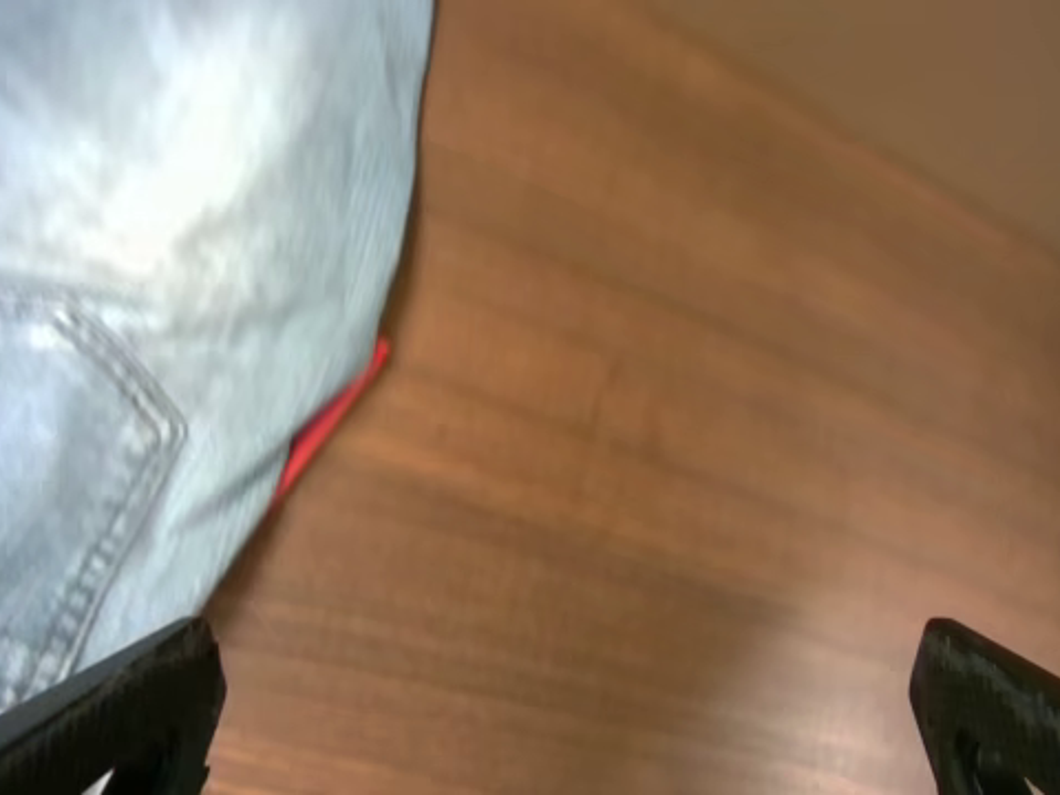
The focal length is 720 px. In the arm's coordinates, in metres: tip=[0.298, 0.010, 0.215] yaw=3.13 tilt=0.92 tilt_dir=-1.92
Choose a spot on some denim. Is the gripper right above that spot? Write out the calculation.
Denim: pixel (142, 153)
Where the gripper would land: (344, 678)
Gap right in the image ≈ -0.111 m
Gap up in the image ≈ 0.200 m
Image right, in the arm's axes = (cos(yaw), sin(yaw)) = (cos(3.13), sin(3.13)) = (-1.000, 0.012)
Image up, in the arm's axes = (-sin(yaw), cos(yaw)) = (-0.012, -1.000)
Move = gap right * image right + gap up * image up = -0.111 * (-1.000, 0.012) + 0.200 * (-0.012, -1.000) = (0.109, -0.201) m
Target = tip + move = (0.298, 0.010) + (0.109, -0.201) = (0.407, -0.191) m
Distance to move = sqrt(0.109^2 + (-0.201)^2) = 0.229 m
Lined up (within 0.02 m)? 0.229 >= 0.02, so no
